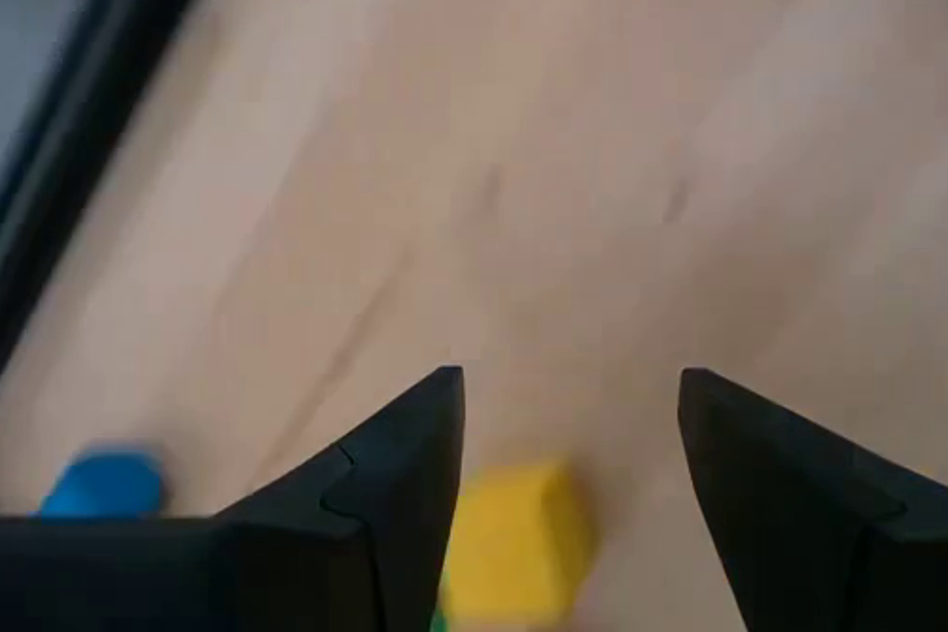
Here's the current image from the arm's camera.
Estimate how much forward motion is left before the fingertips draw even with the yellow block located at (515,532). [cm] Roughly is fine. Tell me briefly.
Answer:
That'd be 2 centimetres.
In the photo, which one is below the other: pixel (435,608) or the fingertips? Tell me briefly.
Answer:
In the photo, pixel (435,608) is below the fingertips.
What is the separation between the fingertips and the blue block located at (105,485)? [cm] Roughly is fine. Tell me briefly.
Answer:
My estimate: 17 centimetres.
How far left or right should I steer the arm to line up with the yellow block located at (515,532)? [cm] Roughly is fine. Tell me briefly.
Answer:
1 centimetre to the left, approximately.
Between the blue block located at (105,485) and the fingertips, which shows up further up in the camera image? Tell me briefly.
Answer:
In the camera image, the fingertips appear further up.
